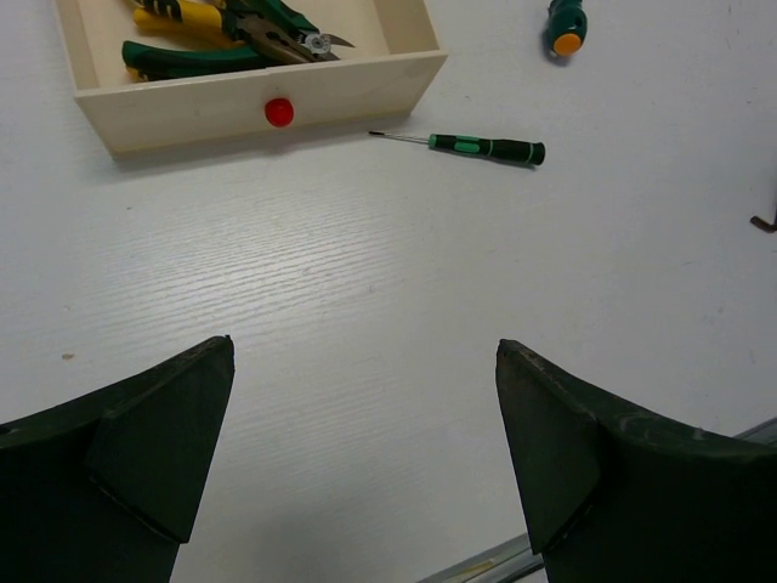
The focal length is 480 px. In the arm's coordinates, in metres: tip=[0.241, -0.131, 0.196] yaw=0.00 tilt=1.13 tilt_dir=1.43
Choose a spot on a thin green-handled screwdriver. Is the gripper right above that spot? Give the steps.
Thin green-handled screwdriver: pixel (505, 151)
Spot straight below the gripper: (292, 379)
Error right in the picture ≈ 0.160 m
Error up in the picture ≈ 0.184 m
Picture right, in the arm's axes = (cos(yaw), sin(yaw)) = (cos(0.00), sin(0.00)) = (1.000, 0.000)
Picture up, in the arm's axes = (-sin(yaw), cos(yaw)) = (0.000, 1.000)
Move = error right · picture right + error up · picture up = 0.160 · (1.000, 0.000) + 0.184 · (0.000, 1.000) = (0.160, 0.184) m
Goal = tip + move = (0.241, -0.131) + (0.160, 0.184) = (0.401, 0.053) m
Distance to move = √(0.160² + 0.184²) = 0.244 m
Lined up (within 0.02 m)? 0.244 ≥ 0.02, so no
